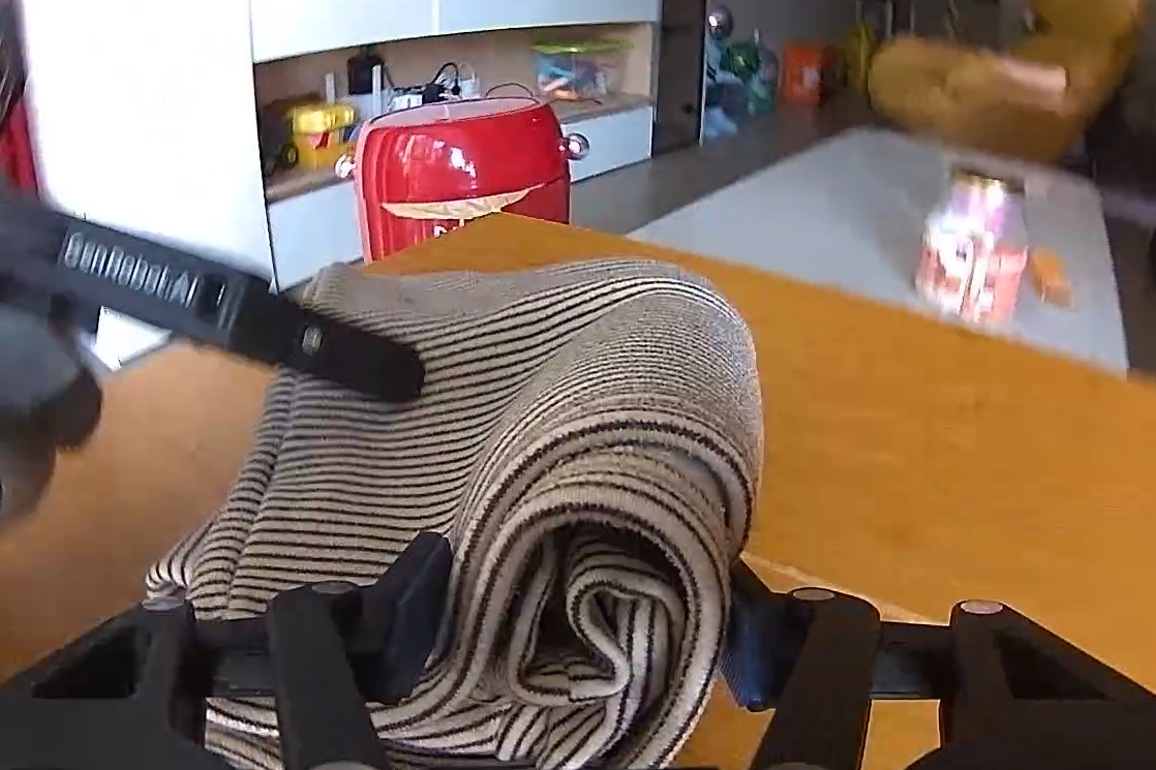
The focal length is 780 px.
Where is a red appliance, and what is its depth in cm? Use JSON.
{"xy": [443, 165], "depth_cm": 82.3}
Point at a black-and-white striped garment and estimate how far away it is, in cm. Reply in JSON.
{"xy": [580, 440], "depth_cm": 13.7}
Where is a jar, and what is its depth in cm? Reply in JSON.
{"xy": [971, 273], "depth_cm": 71.4}
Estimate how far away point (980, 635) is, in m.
0.078
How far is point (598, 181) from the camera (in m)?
2.643
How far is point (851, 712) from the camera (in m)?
0.066
